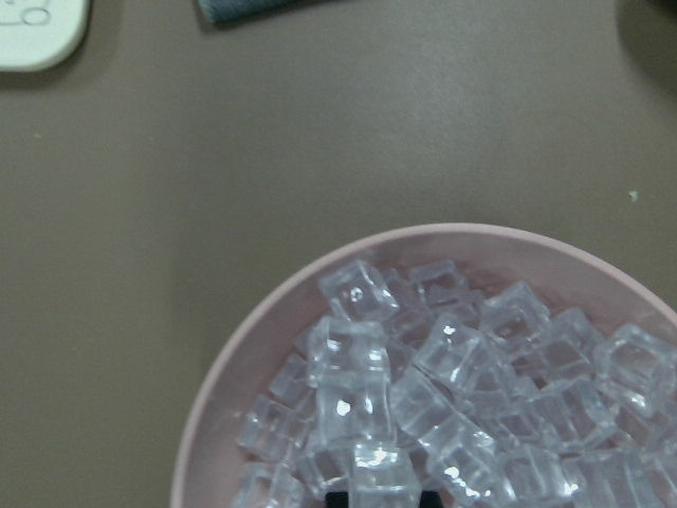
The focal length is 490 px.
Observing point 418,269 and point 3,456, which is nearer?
point 418,269

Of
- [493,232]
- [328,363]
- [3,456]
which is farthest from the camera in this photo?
[3,456]

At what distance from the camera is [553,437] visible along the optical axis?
0.641 feet

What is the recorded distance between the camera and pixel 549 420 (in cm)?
19.7

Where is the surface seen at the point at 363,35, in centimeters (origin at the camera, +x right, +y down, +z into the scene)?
(1.4, -13.3, 30.0)

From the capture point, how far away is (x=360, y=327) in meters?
0.204

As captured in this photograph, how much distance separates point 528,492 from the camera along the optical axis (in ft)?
0.621

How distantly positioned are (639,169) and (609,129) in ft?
0.093

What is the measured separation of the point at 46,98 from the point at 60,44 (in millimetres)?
36

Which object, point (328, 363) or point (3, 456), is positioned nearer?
point (328, 363)

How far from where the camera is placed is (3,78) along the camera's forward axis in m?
0.308

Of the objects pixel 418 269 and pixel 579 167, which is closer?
pixel 418 269

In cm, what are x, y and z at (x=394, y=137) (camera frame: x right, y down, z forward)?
(3.2, -6.8, 28.7)

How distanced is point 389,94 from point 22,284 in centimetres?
24.2

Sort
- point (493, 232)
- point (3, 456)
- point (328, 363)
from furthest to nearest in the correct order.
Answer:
point (3, 456)
point (328, 363)
point (493, 232)

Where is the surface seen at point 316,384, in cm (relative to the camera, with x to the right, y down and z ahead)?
(-1.0, 5.5, 20.2)

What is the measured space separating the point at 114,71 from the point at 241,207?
0.122m

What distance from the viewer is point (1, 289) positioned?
0.284 metres

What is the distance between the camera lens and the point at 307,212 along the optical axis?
0.282 m

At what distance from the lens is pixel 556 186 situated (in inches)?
10.91

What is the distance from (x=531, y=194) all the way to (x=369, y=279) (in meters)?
0.132

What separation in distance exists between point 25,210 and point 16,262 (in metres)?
0.032

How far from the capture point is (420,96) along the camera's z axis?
0.955 feet
